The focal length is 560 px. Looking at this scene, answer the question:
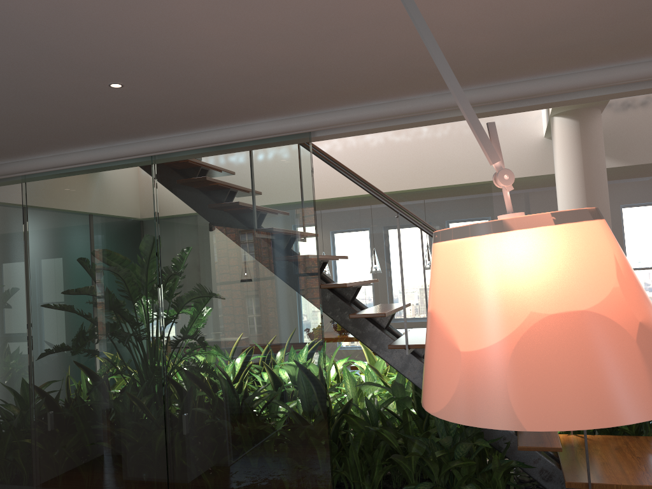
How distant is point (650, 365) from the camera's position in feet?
2.07

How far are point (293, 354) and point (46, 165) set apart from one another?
1782 mm

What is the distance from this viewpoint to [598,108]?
385 centimetres

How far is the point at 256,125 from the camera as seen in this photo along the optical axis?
2.80 metres

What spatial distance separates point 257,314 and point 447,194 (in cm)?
271

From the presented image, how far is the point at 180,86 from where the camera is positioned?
2.23m

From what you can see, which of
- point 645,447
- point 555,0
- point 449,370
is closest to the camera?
point 449,370

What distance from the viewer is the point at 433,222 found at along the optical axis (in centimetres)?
506

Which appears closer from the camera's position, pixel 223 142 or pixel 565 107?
pixel 223 142

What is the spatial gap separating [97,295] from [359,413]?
1803mm

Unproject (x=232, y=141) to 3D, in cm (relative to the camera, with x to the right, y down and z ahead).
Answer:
(-48, -53, 291)

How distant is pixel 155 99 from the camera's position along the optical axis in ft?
7.73

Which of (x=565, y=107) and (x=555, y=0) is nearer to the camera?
(x=555, y=0)

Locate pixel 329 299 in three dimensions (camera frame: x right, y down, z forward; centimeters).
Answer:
(2, 32, 328)

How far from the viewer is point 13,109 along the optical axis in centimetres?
237

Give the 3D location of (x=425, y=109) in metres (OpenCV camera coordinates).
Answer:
(0.45, -0.61, 2.55)

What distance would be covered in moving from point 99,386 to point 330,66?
2211 mm

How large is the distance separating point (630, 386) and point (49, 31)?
1.76 m

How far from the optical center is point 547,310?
64cm

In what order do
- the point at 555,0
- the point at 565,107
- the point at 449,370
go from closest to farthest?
the point at 449,370 < the point at 555,0 < the point at 565,107

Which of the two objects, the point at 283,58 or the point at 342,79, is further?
the point at 342,79

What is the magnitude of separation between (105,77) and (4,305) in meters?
2.03

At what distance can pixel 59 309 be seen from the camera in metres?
3.26
